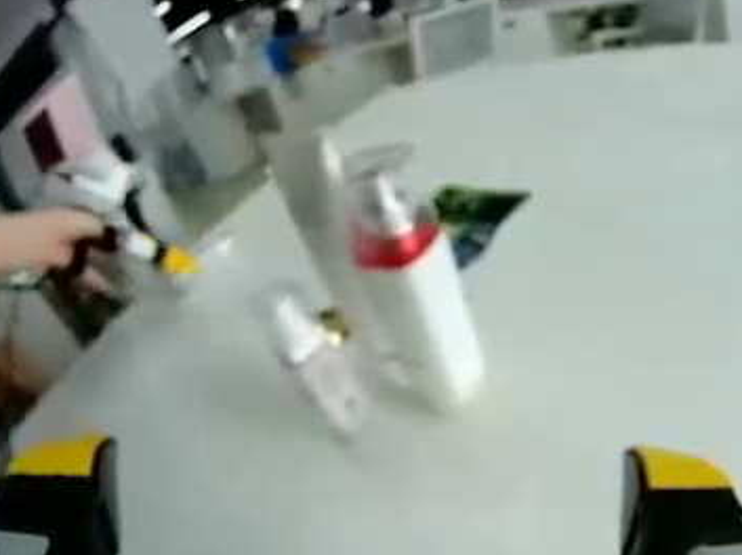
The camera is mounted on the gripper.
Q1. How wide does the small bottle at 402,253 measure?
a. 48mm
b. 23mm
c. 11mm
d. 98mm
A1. a

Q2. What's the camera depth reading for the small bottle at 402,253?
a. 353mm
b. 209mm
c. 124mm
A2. b

